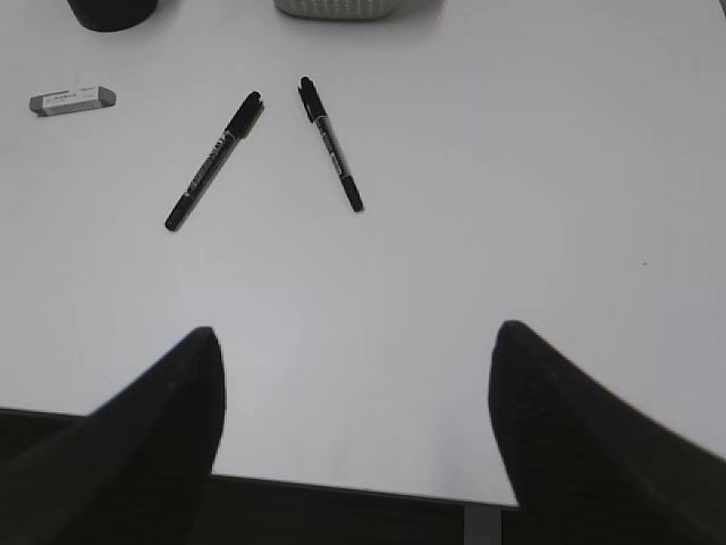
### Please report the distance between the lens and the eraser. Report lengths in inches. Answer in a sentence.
The distance from the camera to the eraser is 17.6 inches.

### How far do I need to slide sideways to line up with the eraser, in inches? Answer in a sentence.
With respect to the gripper tips, the lateral displacement of the eraser is 8.0 inches left.

